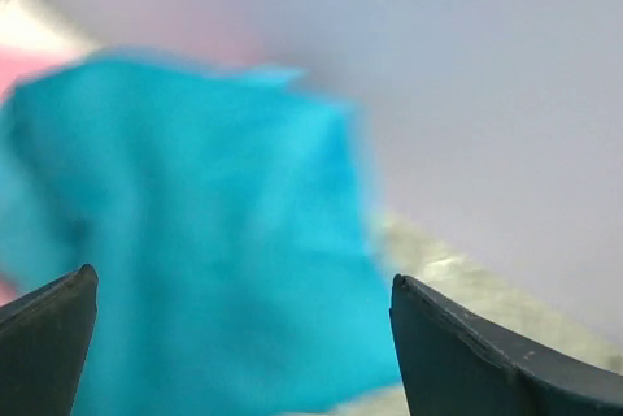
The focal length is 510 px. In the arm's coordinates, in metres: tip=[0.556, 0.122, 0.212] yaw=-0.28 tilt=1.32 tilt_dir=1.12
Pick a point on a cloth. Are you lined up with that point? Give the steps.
Cloth: at (203, 186)
Going straight down, the gripper lands at: (111, 338)
Gap right in the image: about 0.032 m
Gap up in the image: about 0.082 m
Image right, in the arm's axes = (cos(yaw), sin(yaw)) = (cos(-0.28), sin(-0.28)) = (0.961, -0.276)
Image up, in the arm's axes = (-sin(yaw), cos(yaw)) = (0.276, 0.961)
Move = gap right * image right + gap up * image up = 0.032 * (0.961, -0.276) + 0.082 * (0.276, 0.961) = (0.053, 0.070) m
Target = tip + move = (0.556, 0.122) + (0.053, 0.070) = (0.609, 0.192) m
Distance to move = sqrt(0.053^2 + 0.070^2) = 0.088 m
Lined up (within 0.02 m)? 0.088 >= 0.02, so no
